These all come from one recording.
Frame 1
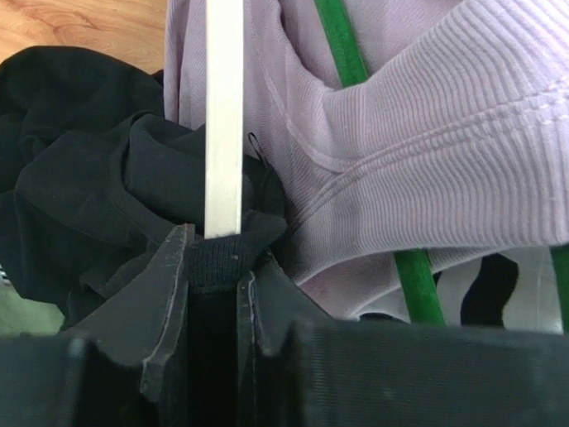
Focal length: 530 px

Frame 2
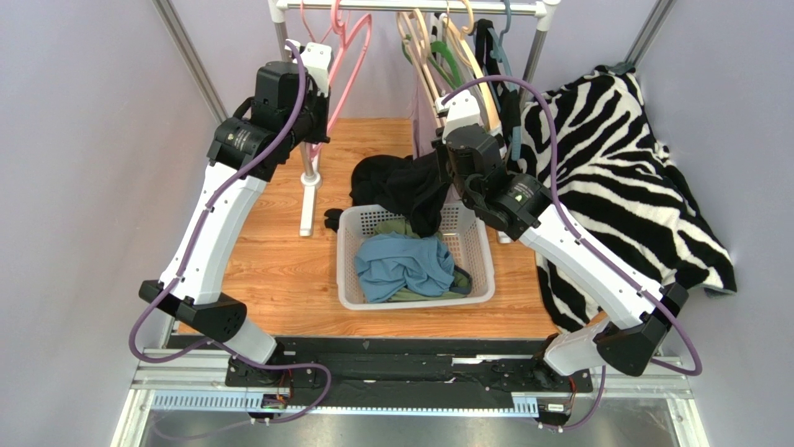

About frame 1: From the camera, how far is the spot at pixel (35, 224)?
339 millimetres
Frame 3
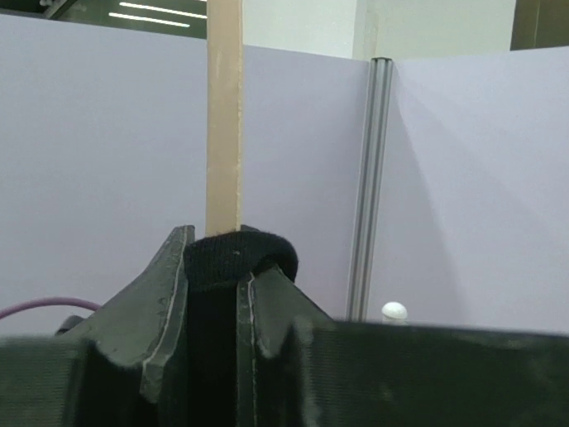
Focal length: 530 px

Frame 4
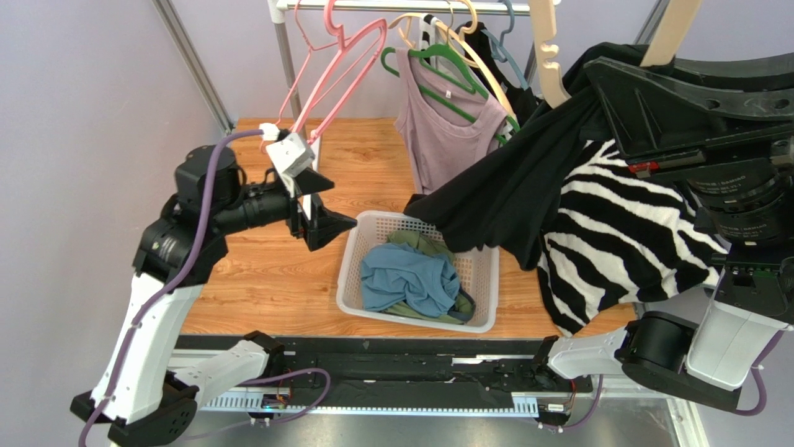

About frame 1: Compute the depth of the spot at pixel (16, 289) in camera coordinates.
344 millimetres
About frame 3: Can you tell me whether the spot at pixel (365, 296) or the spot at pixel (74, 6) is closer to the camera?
The spot at pixel (365, 296)
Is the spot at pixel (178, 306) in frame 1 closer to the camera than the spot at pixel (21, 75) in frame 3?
Yes
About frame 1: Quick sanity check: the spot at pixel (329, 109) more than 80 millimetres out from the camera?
Yes
